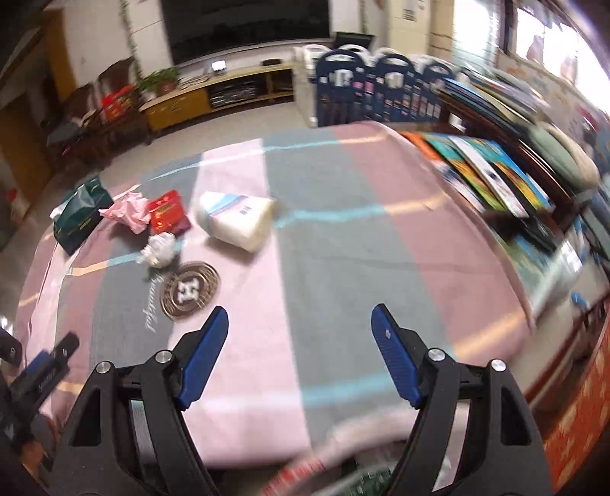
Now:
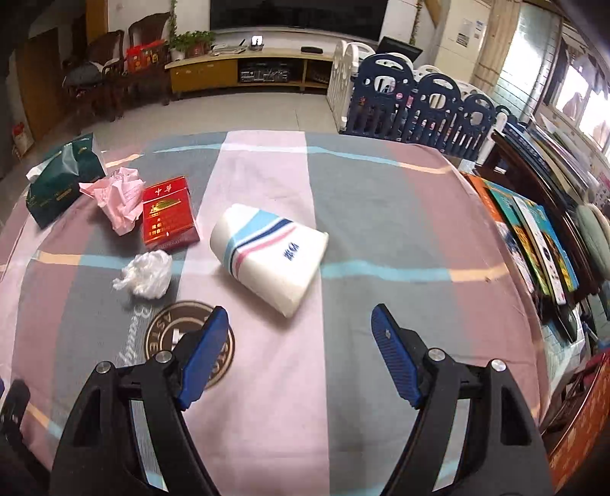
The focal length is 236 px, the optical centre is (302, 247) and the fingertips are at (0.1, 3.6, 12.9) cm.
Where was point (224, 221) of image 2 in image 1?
[200, 204]
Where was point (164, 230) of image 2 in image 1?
[166, 223]
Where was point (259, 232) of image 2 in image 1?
[223, 205]
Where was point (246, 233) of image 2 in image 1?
[215, 207]
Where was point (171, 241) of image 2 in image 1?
[172, 230]
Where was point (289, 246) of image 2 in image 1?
[243, 208]
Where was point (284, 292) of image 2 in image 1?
[244, 235]
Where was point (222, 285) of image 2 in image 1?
[209, 247]
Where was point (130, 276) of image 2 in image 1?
[147, 253]
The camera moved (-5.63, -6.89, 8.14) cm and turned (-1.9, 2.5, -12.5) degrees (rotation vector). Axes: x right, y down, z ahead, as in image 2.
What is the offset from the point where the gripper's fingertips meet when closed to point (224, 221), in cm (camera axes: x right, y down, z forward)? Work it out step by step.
In image 1: (200, 204)
Lens distortion: too large to triangulate
Depth by eye ≈ 17.6 cm
Right of the camera ≈ -6.1 cm
Down from the camera ≈ -2.1 cm
Offset = (right, down, depth) - fingertips = (-6.1, -2.1, 17.6) - (0.1, 3.6, 12.9) = (-6.2, -5.7, 4.7) cm
Between the fingers? no
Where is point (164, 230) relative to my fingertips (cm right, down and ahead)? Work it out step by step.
In image 1: (166, 223)
Lens distortion: too large to triangulate
Depth by eye ≈ 20.2 cm
Right of the camera ≈ -13.5 cm
Down from the camera ≈ -1.7 cm
Offset = (right, down, depth) - fingertips = (-13.5, -1.7, 20.2) - (0.1, 3.6, 12.9) = (-13.6, -5.3, 7.3) cm
Between the fingers? no
